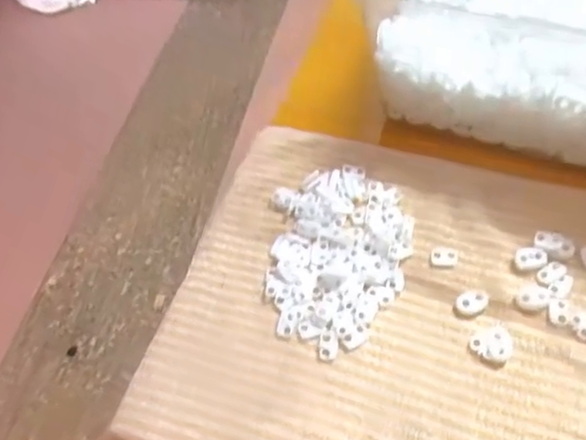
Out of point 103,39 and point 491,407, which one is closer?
point 491,407

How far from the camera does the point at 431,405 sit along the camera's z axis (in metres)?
0.37

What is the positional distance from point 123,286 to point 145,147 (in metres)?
0.31

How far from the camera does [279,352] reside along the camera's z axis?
15.57 inches

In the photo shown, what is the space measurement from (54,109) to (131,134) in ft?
1.30

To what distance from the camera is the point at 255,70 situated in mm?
1326

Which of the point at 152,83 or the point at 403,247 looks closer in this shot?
the point at 403,247

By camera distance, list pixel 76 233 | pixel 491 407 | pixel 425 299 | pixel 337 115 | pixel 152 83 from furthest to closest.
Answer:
1. pixel 152 83
2. pixel 76 233
3. pixel 337 115
4. pixel 425 299
5. pixel 491 407

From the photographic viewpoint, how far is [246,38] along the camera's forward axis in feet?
4.56

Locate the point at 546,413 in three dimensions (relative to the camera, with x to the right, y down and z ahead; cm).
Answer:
(15.5, 11.8, 35.7)

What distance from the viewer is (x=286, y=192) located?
1.523 feet

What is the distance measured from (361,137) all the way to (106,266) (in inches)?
25.40

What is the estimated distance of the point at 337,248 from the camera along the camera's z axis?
1.408ft

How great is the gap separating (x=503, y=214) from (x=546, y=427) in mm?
154

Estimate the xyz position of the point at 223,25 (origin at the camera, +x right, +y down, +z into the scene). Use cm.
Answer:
(-16.8, -47.3, 142.6)

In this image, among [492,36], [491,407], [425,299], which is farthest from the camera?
[492,36]

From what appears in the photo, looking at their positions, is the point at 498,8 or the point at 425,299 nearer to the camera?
the point at 425,299

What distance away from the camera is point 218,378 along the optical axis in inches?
15.54

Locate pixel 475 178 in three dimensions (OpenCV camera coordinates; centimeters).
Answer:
(14.6, -3.3, 46.2)

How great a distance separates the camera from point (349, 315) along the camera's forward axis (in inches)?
15.71

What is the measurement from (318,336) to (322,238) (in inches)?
2.99

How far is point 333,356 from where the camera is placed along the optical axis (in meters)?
0.39

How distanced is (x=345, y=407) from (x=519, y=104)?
238mm
